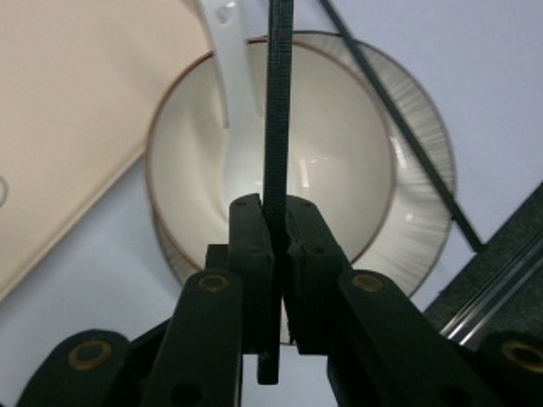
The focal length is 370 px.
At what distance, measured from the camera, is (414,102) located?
0.227 metres

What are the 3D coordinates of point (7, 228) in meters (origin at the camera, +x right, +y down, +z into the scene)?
(-0.158, 0.015, 0.206)

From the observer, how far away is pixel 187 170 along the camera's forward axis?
0.189m

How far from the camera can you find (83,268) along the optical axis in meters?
0.219

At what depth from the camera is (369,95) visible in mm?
172

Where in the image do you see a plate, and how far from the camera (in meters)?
(425, 194), 0.239 meters

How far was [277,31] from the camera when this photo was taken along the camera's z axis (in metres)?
0.082

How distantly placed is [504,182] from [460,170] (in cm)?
3.6

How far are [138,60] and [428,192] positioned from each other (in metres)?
0.195

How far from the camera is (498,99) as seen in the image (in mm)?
270

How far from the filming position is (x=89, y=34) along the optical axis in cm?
20.8

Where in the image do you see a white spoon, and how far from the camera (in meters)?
[231, 87], 0.166 meters

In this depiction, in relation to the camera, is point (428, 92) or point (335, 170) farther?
point (428, 92)

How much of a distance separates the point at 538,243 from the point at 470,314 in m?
0.243

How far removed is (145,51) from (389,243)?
196mm

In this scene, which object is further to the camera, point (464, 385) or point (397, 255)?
point (397, 255)

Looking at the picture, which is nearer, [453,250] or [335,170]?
[335,170]

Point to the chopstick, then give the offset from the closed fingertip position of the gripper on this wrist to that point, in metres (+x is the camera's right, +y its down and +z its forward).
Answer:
[279, 102], offset (0.003, -0.032, -0.027)

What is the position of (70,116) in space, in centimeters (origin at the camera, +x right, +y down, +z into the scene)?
(-12.0, -5.2, 20.9)

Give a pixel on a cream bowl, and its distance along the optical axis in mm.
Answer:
[338,143], 206 mm

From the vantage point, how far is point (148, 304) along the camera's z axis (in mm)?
230
